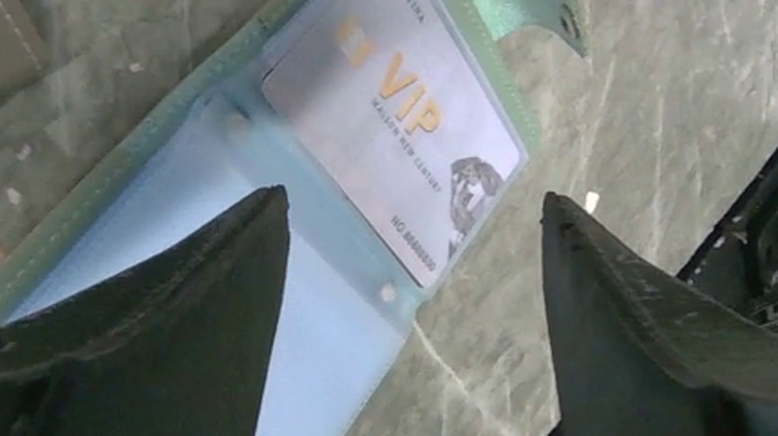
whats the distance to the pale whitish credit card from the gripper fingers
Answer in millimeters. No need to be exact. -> about 64 mm
